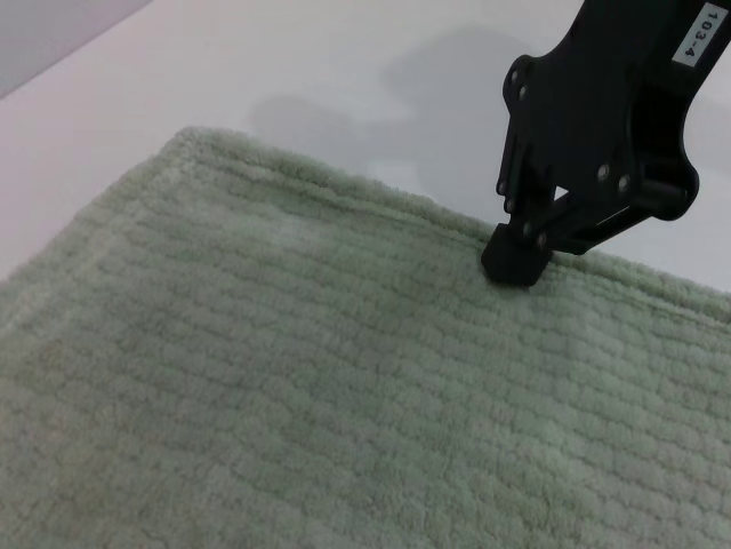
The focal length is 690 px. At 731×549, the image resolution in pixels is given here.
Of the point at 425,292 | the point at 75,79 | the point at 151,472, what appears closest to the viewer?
the point at 151,472

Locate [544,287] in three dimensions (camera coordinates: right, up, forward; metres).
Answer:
(0.072, -0.004, 0.268)

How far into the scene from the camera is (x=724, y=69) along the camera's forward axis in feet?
1.284

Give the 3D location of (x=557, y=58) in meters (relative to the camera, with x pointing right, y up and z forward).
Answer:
(0.060, 0.066, 0.211)

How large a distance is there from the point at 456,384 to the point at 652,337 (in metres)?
0.077

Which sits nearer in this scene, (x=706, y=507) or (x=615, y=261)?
(x=706, y=507)

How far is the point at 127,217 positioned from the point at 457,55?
0.209 meters

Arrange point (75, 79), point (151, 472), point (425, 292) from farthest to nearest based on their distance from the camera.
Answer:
point (75, 79)
point (425, 292)
point (151, 472)

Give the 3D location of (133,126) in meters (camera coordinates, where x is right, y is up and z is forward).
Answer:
(-0.106, 0.071, 0.331)

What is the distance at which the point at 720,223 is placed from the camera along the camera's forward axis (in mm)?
304

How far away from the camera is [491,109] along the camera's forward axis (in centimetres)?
35.7

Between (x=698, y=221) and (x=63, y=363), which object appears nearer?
(x=63, y=363)

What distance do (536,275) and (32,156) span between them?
0.224 m

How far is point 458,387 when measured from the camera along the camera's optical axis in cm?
23.7

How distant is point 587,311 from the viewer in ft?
0.856

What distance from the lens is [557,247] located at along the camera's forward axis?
233 millimetres

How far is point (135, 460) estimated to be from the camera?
21.5cm

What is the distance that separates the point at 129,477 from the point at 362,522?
0.071 meters

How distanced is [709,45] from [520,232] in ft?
0.276

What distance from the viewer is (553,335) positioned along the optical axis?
25.3 cm

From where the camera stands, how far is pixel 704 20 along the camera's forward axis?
173mm

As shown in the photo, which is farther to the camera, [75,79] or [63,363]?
[75,79]

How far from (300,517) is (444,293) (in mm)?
100
